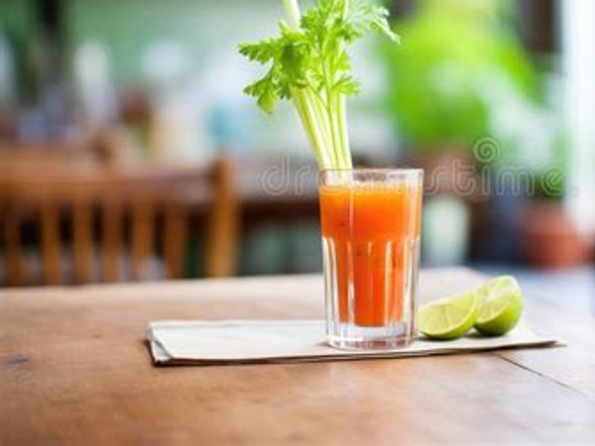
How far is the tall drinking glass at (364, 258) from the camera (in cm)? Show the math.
Opposite edges: (371, 169), (371, 349)
True span ~ 17.4 cm
Apparent span = 349 - 169 = 180 px
Focal length ~ 1150 px
Distance = focal length * true span / apparent span = 1150 * 17.4 / 180 = 111.2 cm
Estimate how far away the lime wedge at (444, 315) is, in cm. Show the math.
Opposite edges: (416, 328), (479, 309)
True span ~ 6.7 cm
Apparent span = sqrt((479 - 416)**2 + (328 - 309)**2) = 66 px
Distance = focal length * true span / apparent span = 1150 * 6.7 / 66 = 116.7 cm
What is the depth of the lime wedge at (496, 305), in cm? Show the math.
Opposite edges: (498, 276), (498, 336)
True span ~ 6.0 cm
Apparent span = 336 - 276 = 60 px
Distance = focal length * true span / apparent span = 1150 * 6.0 / 60 = 115.0 cm
